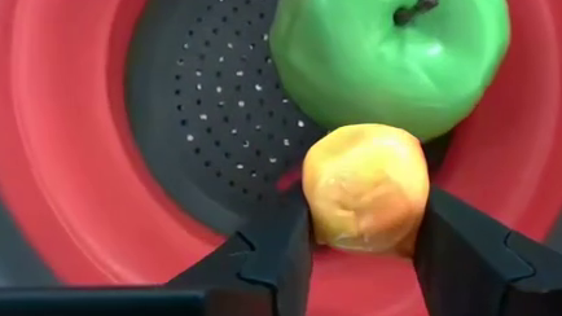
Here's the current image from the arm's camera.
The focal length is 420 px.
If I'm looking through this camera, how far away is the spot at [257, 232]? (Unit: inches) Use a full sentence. Relative to the camera, the spot at [257, 232] sits at a depth of 3.0 inches.
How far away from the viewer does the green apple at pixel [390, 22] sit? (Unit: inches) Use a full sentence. Relative to the camera, the green apple at pixel [390, 22] sits at a depth of 4.4 inches.
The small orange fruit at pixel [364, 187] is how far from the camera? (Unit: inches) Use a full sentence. From where the picture was taken, the small orange fruit at pixel [364, 187] is about 3.4 inches away.
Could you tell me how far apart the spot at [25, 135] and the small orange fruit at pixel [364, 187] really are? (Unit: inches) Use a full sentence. The spot at [25, 135] and the small orange fruit at pixel [364, 187] are 3.9 inches apart.
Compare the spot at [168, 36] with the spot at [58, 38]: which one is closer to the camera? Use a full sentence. Comparing how far the spot at [168, 36] and the spot at [58, 38] are from the camera, the nearer is the spot at [58, 38].
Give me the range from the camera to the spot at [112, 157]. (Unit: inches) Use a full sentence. The spot at [112, 157] has a depth from the camera of 5.9 inches.
